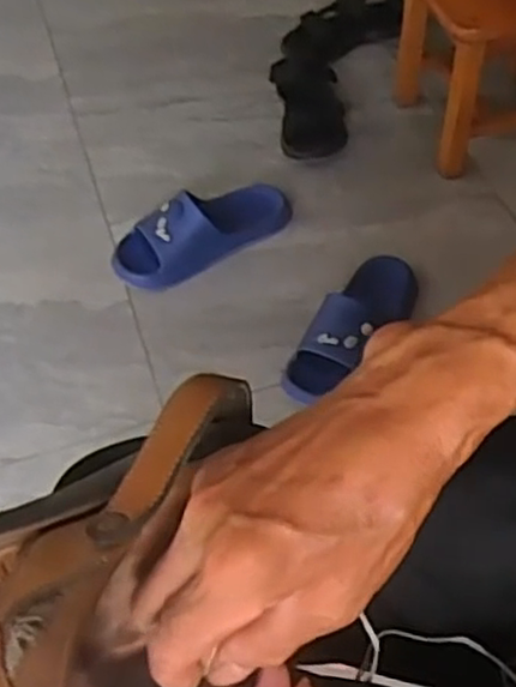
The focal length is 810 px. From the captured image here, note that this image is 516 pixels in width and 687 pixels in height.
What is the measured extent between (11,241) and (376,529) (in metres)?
1.112

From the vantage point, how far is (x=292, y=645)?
1.031ft

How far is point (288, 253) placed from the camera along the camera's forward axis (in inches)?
49.01

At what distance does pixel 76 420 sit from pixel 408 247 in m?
0.541

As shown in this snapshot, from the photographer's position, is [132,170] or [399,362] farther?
[132,170]

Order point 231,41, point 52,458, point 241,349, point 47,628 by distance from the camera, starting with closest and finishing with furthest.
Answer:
point 47,628 < point 52,458 < point 241,349 < point 231,41

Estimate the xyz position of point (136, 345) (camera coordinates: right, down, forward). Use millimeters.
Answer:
(-169, 4, 1147)

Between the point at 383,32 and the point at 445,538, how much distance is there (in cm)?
138.3

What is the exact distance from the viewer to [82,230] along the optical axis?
1307 millimetres

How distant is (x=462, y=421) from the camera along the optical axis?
301mm

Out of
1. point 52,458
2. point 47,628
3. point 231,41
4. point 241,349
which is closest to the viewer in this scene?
point 47,628

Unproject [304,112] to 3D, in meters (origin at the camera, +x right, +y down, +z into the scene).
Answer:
(0.079, -0.388, 1.384)

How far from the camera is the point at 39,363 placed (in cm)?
113.9

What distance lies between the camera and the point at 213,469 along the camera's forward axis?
31.9cm

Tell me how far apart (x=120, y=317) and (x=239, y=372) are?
20.7 cm

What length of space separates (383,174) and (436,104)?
0.235m

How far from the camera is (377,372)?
1.049ft

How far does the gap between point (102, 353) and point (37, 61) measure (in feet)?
2.610

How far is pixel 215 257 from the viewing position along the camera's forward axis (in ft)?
4.019

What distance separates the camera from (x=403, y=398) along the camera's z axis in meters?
0.306

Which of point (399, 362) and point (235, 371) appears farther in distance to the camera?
point (235, 371)

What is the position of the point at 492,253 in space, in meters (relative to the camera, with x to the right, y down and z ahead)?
(0.350, -0.134, 1.200)
